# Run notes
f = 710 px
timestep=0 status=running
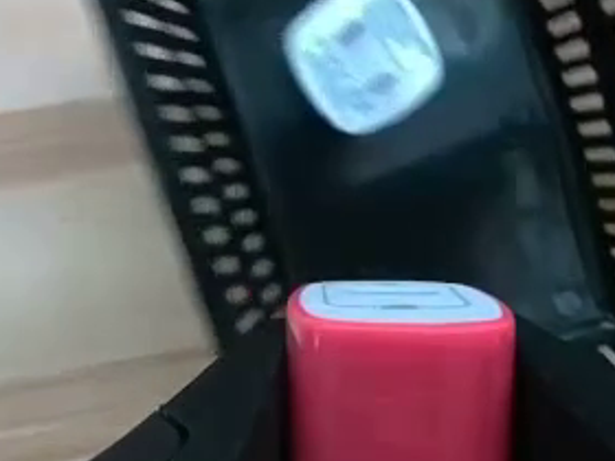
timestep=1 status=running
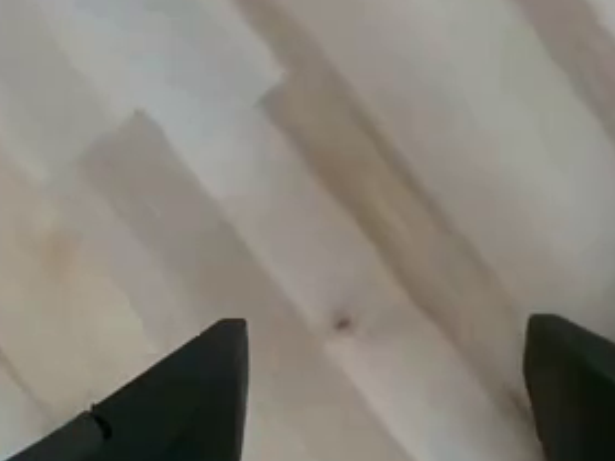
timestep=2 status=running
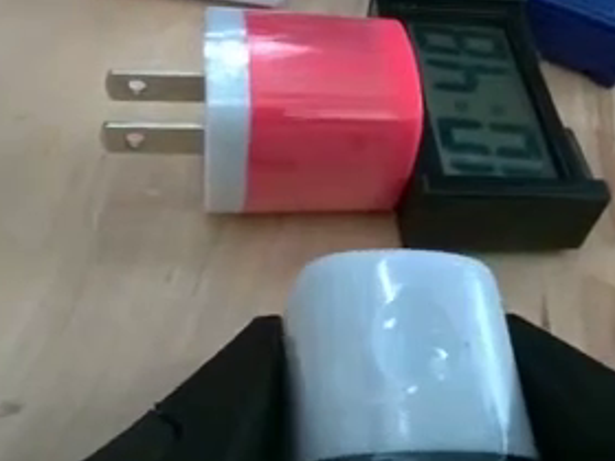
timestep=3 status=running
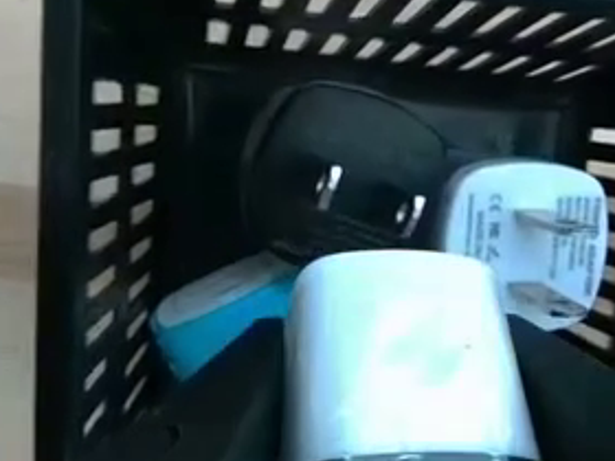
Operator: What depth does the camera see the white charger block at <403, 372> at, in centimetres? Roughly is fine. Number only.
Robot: 8
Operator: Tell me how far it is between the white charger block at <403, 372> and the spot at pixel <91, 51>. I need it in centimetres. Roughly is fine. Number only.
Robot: 6
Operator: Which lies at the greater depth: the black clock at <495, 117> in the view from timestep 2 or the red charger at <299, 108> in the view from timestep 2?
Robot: black clock
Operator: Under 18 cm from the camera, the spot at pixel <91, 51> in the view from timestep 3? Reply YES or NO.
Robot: YES
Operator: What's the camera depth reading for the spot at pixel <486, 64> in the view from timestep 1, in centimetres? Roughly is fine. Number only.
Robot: 22
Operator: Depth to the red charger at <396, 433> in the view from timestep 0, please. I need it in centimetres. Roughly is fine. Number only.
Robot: 8
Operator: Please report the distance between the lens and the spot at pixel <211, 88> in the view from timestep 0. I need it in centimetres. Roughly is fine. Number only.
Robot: 19
